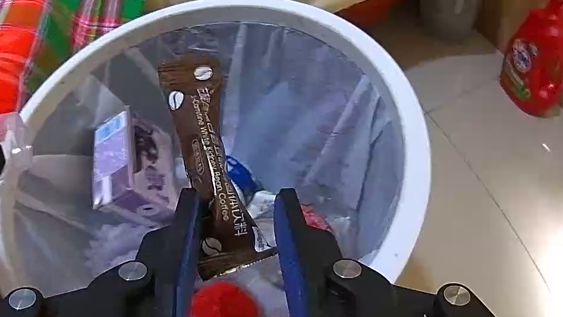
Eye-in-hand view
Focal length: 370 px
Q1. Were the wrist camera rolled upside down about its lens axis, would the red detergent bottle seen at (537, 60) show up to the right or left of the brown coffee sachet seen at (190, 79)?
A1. left

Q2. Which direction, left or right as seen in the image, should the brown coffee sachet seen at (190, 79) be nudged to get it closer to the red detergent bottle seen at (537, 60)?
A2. right

